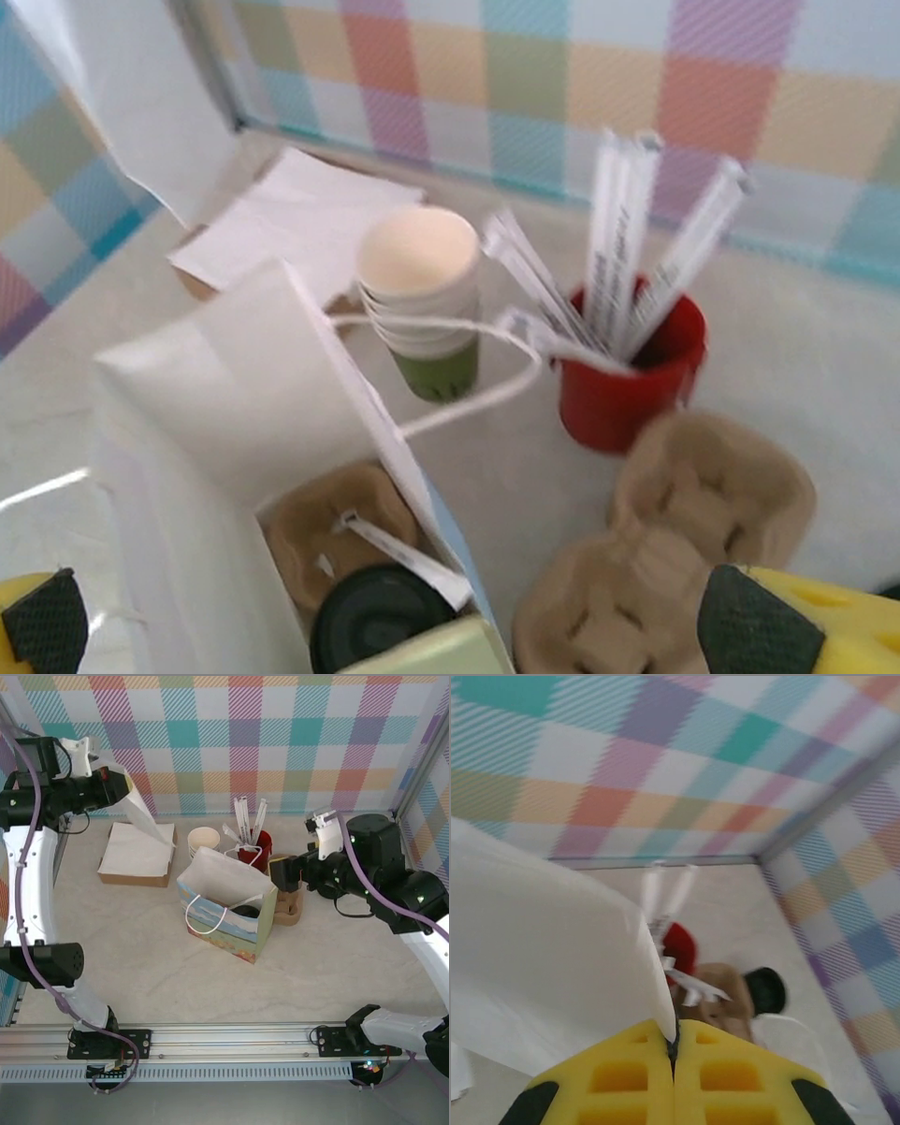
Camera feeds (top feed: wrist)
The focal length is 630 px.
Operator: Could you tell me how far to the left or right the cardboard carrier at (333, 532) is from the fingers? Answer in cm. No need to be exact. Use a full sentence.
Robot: For the fingers to line up with the cardboard carrier at (333, 532), the hand should shift 4 cm to the left.
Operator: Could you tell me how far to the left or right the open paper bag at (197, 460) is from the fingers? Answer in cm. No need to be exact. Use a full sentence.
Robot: For the fingers to line up with the open paper bag at (197, 460), the hand should shift 12 cm to the left.
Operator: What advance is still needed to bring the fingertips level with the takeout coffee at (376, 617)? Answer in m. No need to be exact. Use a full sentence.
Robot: Along the gripper's pointing direction, the takeout coffee at (376, 617) lies ahead of the fingertips by 0.19 m.
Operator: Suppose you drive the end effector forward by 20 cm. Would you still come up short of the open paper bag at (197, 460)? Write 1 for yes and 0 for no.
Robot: 1
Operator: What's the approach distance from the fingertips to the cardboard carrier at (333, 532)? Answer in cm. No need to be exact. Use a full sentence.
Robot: The remaining forward travel before the fingers are even with the cardboard carrier at (333, 532) is 33 cm.
